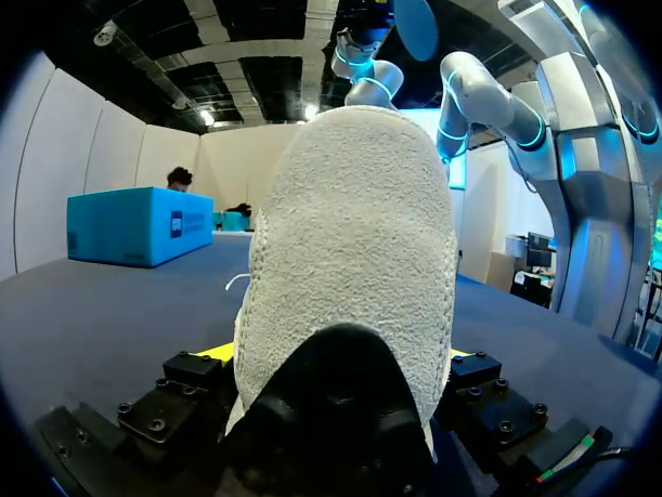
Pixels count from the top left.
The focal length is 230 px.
The distance from the camera to the surface at column 198, row 106 exceeds that to the surface at column 235, row 412 by 3.679 m.
The 3D distance between the surface at column 405, row 192 and the surface at column 235, row 412 comes to 0.112 m.
From the viewpoint of this photo, the surface at column 170, row 284 is 0.254 m away.
The direct distance between the surface at column 198, row 106 and the surface at column 170, row 284 works out to 5.484 m.
The surface at column 405, row 192 lies at roughly 0.077 m from the camera.
The surface at column 484, row 208 lies at roughly 2.470 m from the camera.
The surface at column 399, row 352 and the surface at column 195, row 101 differ in depth, and the closer of them is the surface at column 399, row 352.
